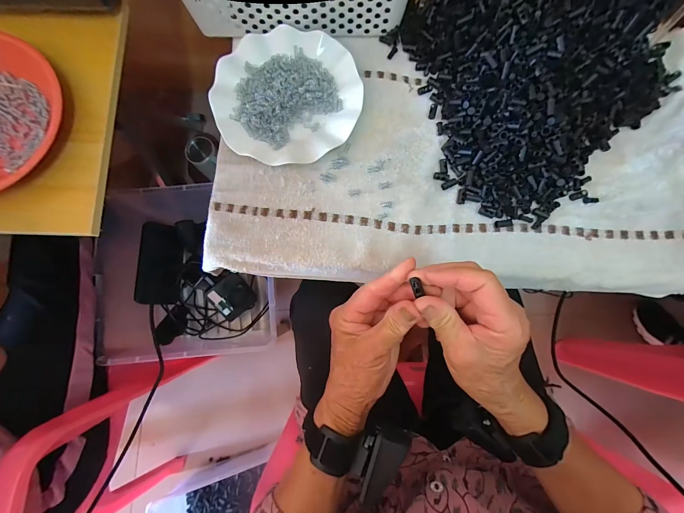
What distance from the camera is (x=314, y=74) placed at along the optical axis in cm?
36.8

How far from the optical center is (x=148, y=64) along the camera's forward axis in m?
0.700

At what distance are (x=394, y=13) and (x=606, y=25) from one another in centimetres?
25.1

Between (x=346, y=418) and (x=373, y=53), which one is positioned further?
(x=373, y=53)

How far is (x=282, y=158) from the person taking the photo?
13.85 inches

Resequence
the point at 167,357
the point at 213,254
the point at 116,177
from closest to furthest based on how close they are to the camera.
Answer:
1. the point at 213,254
2. the point at 167,357
3. the point at 116,177

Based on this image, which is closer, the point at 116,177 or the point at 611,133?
the point at 611,133

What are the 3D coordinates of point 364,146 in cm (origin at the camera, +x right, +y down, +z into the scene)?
(2.9, -14.1, 37.6)

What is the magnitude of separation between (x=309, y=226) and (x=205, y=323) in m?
0.390

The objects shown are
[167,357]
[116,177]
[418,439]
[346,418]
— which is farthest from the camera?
[116,177]

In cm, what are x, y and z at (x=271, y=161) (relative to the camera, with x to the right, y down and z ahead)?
(-8.6, -11.6, 35.3)

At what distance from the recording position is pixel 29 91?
339mm

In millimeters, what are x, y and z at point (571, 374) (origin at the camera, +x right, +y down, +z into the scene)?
(552, 285, 701)

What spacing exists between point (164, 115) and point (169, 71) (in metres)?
0.107

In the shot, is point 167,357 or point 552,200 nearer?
point 552,200

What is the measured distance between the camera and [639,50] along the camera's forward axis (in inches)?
13.97

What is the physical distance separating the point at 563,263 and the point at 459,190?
156 mm

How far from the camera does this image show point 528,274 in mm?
362

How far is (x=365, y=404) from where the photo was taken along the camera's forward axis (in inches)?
10.40

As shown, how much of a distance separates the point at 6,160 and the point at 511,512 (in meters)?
0.649

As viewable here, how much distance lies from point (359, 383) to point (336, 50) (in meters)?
0.397

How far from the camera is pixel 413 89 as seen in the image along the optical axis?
389 mm

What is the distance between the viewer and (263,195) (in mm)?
362
